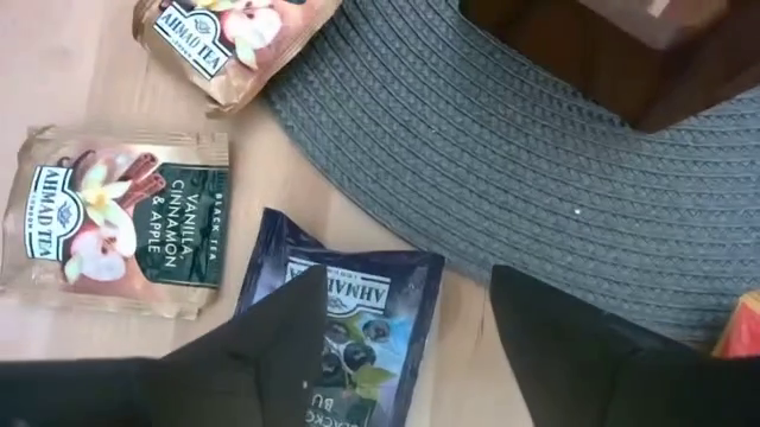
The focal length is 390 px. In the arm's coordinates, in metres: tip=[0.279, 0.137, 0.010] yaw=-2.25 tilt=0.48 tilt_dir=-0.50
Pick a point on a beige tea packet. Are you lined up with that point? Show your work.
Beige tea packet: at (119, 220)
Going straight down, the gripper lands at: (413, 278)
Error right in the image ≈ -0.104 m
Error up in the image ≈ 0.019 m
Image right, in the arm's axes = (cos(yaw), sin(yaw)) = (cos(-2.25), sin(-2.25)) = (-0.628, -0.778)
Image up, in the arm's axes = (-sin(yaw), cos(yaw)) = (0.778, -0.628)
Move = error right * image right + error up * image up = -0.104 * (-0.628, -0.778) + 0.019 * (0.778, -0.628) = (0.080, 0.069) m
Goal = tip + move = (0.279, 0.137) + (0.080, 0.069) = (0.359, 0.206) m
Length of the move = sqrt(0.080^2 + 0.069^2) = 0.106 m
Lined up (within 0.02 m)? 0.106 >= 0.02, so no
